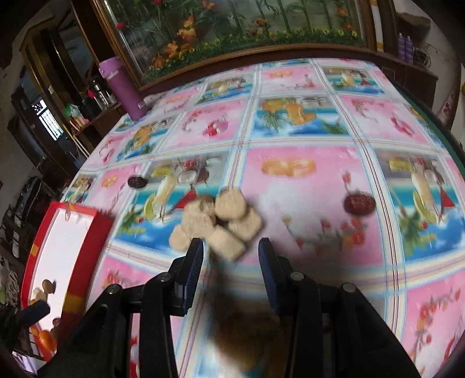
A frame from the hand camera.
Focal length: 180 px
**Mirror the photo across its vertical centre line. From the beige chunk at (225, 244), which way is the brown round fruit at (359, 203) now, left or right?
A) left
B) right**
A

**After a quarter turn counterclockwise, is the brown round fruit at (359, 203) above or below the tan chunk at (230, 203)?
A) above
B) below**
A

